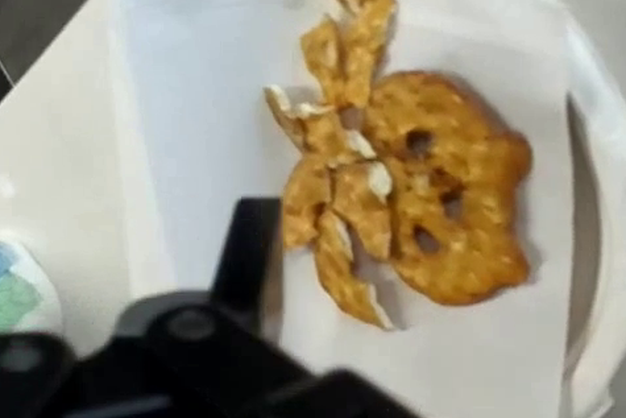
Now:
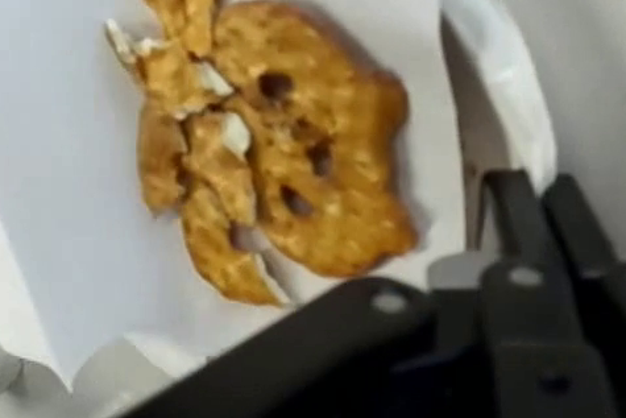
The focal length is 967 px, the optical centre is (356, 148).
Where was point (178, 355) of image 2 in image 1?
hidden
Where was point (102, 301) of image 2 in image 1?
hidden
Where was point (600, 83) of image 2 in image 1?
out of view
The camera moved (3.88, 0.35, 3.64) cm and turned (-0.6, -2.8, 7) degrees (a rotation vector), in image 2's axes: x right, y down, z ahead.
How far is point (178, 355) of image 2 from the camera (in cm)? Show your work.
Match in image 1: hidden, so can't triangulate
Estimated depth ≈ 24.9 cm
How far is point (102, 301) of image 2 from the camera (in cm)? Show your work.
Match in image 1: hidden, so can't triangulate
Estimated depth ≈ 23.4 cm
